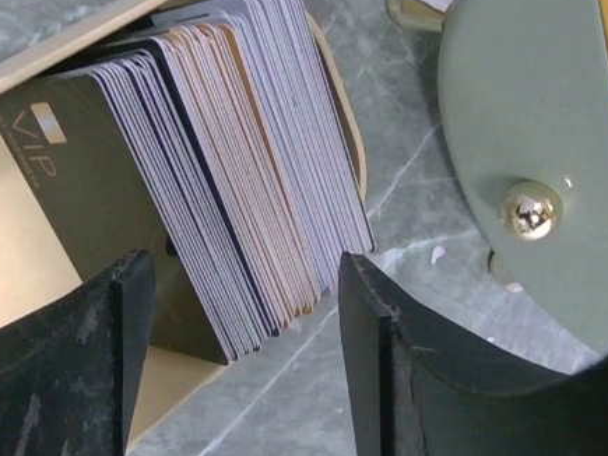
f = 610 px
Input: How far away from the viewer does the spot at x=410, y=52 sit?
A. 46 cm
B. 26 cm
Output: B. 26 cm
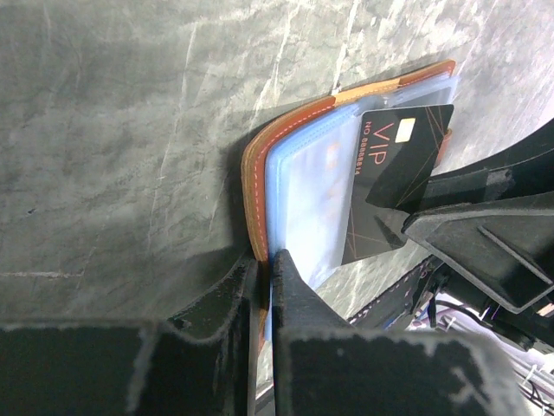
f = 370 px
Input: How far away from the viewer does the spot at x=345, y=151 sit?
A. 15 cm
B. 3 cm
C. 2 cm
D. 7 cm
Output: A. 15 cm
